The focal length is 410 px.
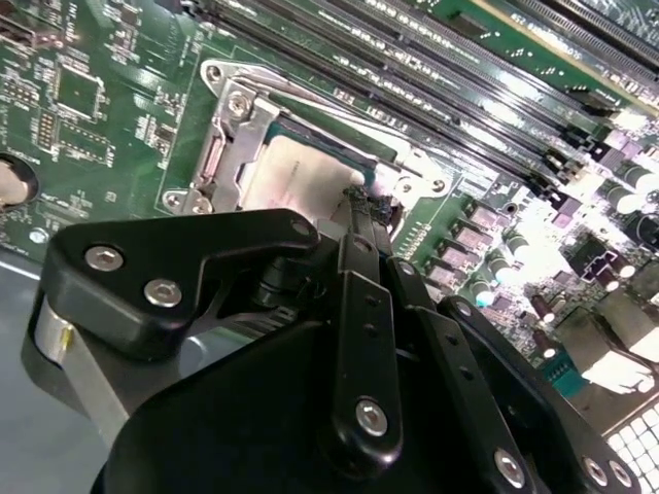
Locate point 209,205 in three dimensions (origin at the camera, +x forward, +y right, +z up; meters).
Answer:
(0.166, -0.048, 0.016)

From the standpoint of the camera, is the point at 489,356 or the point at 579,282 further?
the point at 579,282

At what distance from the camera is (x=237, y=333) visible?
20.6 cm

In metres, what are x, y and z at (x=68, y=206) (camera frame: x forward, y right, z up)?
(0.177, -0.113, 0.017)

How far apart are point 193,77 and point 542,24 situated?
0.12 meters

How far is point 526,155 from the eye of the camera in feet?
0.50

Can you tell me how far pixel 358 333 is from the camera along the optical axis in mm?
79

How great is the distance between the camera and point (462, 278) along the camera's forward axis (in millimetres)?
183

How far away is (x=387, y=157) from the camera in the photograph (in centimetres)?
15.6

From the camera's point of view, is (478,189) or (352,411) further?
(478,189)

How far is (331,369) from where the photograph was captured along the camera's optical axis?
2.80 inches

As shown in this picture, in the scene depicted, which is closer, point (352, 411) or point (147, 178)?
point (352, 411)

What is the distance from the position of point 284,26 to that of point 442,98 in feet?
0.19

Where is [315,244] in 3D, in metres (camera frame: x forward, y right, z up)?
(0.112, -0.003, 0.000)

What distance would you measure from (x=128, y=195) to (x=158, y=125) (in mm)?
35

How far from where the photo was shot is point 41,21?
0.14m

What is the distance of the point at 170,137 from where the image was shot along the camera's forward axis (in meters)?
0.16

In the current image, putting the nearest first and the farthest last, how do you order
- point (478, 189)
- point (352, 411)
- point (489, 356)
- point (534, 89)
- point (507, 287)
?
point (352, 411)
point (489, 356)
point (534, 89)
point (478, 189)
point (507, 287)

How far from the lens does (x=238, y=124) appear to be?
150mm

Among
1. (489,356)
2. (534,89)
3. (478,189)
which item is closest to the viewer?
(489,356)

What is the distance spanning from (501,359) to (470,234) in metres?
0.07

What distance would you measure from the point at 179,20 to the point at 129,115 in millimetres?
41

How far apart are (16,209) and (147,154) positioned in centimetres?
7.0
